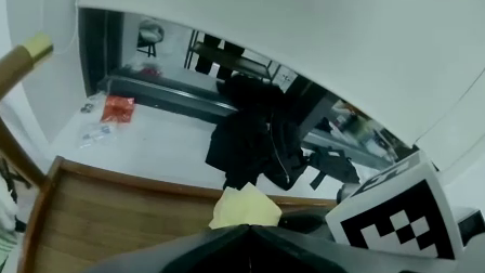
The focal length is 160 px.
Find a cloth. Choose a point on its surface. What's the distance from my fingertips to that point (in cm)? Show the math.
Where the fingertips would meet: pixel (257, 222), depth ≈ 11.0 cm
Cloth: pixel (245, 208), depth ≈ 18.6 cm
Ahead = object depth - fingertip depth = 18.6 - 11.0 = 7.6 cm
Right of the fingertips ≈ -0.9 cm
Down from the fingertips ≈ 1.8 cm
Straight-line distance = √(ahead² + right² + down²) = √(7.6² + (-0.9)² + 1.8²) = 7.9 cm
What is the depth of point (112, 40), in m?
0.480
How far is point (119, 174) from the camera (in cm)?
15.4
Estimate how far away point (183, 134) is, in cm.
59.4
